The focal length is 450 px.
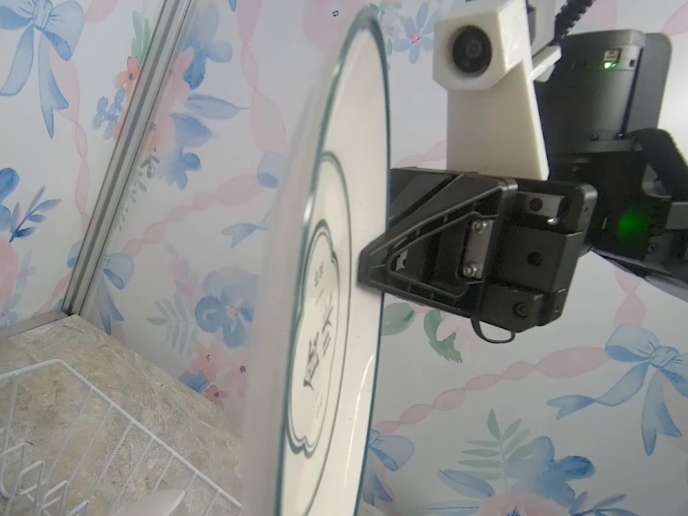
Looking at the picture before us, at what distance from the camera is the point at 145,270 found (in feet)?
2.477

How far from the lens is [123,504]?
0.413 meters

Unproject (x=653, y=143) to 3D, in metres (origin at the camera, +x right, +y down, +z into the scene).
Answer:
(0.168, -0.057, 0.326)

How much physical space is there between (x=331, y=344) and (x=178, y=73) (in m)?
0.683

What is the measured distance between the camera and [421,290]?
0.811 ft

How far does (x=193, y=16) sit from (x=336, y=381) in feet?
2.324

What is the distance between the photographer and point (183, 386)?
70.0 cm

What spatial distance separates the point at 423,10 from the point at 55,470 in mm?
733

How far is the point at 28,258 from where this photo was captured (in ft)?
1.929

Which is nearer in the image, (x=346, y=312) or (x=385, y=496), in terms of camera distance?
(x=346, y=312)

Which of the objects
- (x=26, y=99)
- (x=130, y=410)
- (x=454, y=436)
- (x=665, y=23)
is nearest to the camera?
(x=26, y=99)

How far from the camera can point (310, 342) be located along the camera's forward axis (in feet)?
0.472

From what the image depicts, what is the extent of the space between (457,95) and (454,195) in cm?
5.0

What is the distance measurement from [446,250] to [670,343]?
25.16 inches

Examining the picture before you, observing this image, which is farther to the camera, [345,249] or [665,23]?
[665,23]

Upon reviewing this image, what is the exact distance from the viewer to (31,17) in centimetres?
45.5

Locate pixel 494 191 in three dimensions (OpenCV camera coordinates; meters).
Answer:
(0.067, -0.027, 0.248)

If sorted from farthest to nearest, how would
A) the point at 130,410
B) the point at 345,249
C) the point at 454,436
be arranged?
the point at 454,436 > the point at 130,410 > the point at 345,249

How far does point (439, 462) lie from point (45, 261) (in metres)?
0.717

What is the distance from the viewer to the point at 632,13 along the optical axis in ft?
2.319

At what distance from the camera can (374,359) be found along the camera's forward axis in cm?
24.3

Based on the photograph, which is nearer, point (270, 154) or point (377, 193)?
point (377, 193)

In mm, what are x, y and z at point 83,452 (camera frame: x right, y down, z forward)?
(-292, 206, 435)
